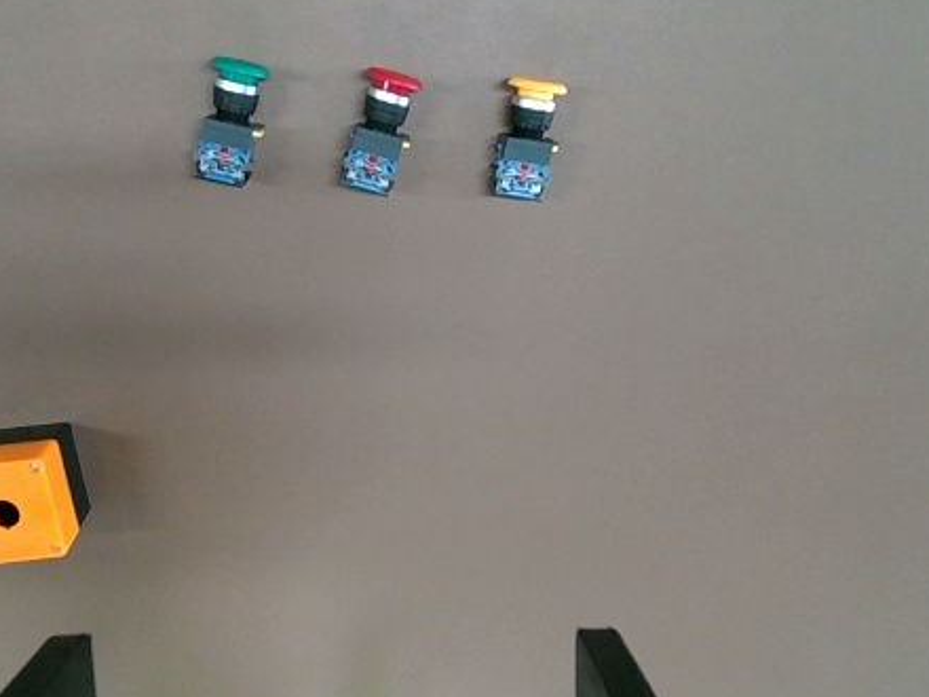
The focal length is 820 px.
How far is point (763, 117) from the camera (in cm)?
56.7
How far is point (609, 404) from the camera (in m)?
0.631
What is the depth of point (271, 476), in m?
0.635
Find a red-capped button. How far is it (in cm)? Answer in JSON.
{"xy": [391, 81], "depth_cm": 51.8}
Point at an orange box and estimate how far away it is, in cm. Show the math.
Pixel: (15, 493)
Edges: (2, 430), (28, 560)
Size in the image = √((28 - 2)² + (560 - 430)²) = 133 px
True size ≈ 9.8 cm
Distance = focal length · true size / size in the image = 820 · 9.8 / 133 = 60.4 cm
